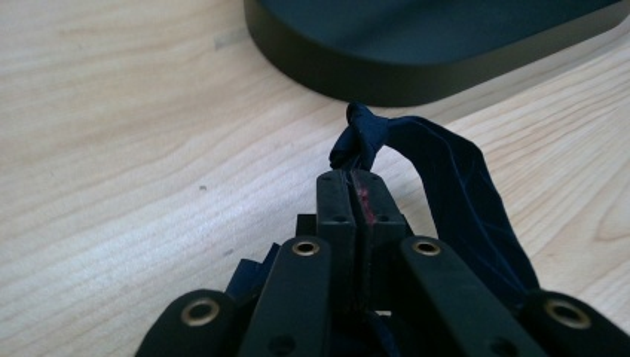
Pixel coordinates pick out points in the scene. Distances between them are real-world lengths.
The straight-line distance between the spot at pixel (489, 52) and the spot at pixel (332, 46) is 7.5 cm.
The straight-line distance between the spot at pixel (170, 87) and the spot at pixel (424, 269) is 14.8 cm.
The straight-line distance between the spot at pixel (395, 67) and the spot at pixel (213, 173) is 9.1 cm.
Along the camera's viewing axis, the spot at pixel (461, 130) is 16.4 cm out.
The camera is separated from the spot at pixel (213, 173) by 14.0 cm.
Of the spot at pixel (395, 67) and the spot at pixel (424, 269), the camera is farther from the spot at pixel (395, 67).
